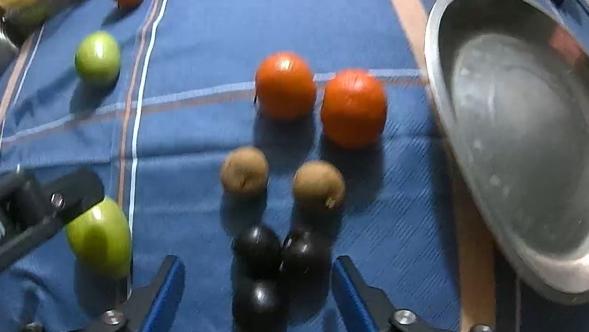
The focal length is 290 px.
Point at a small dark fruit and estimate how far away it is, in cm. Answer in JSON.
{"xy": [257, 244], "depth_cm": 13.1}
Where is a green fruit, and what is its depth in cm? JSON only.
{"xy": [98, 236], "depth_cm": 13.9}
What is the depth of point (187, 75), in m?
0.18
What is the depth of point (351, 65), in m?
0.16
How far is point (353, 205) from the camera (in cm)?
14.4
